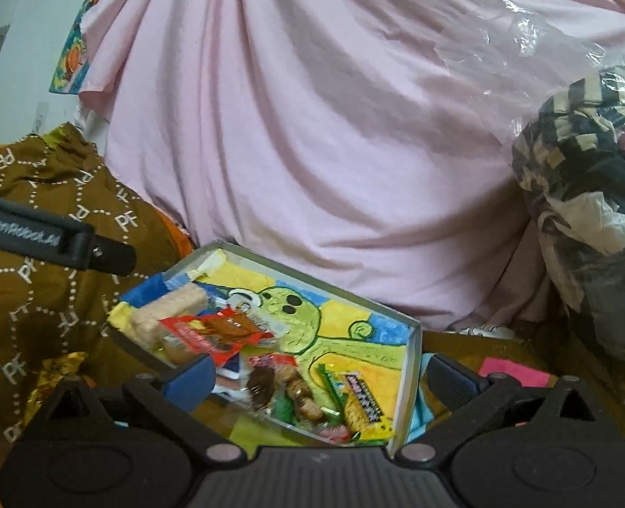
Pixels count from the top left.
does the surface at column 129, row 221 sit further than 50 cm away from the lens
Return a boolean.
False
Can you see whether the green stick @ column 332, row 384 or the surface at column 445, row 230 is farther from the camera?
surface at column 445, row 230
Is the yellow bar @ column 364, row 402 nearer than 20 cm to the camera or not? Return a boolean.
False
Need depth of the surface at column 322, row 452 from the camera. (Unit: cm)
5.5
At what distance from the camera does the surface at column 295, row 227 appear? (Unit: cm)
49.7
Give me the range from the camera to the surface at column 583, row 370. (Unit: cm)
33.0
